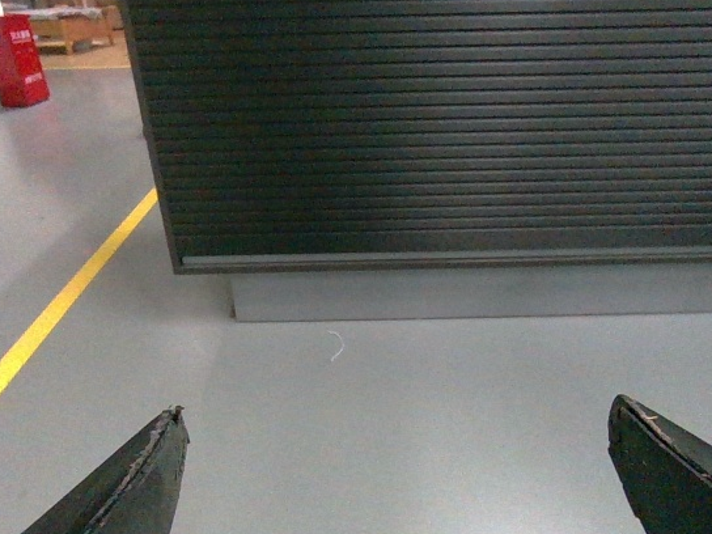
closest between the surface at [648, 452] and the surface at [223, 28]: the surface at [648, 452]
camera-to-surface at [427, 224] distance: 38.9 inches
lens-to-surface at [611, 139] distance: 36.4 inches
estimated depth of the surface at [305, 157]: 36.4 inches
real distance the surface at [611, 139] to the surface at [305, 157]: 20.8 inches
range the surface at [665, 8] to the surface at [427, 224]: 19.4 inches
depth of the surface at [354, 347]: 41.7 inches
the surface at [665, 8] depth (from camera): 32.9 inches
